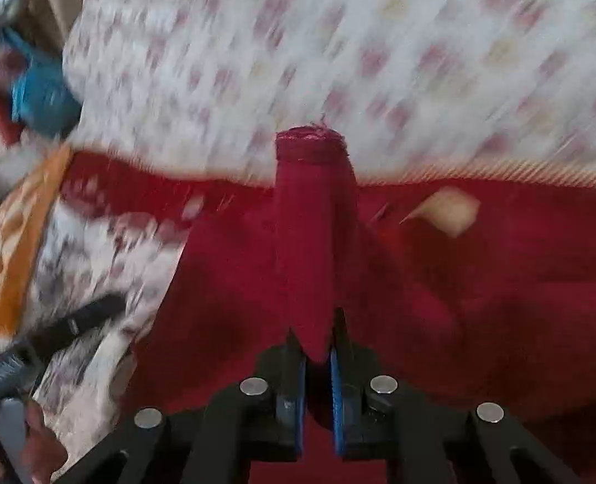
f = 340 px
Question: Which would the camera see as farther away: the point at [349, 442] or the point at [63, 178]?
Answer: point at [63, 178]

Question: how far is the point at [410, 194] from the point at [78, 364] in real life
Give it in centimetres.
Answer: 37.2

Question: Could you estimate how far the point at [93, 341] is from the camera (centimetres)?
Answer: 30.6

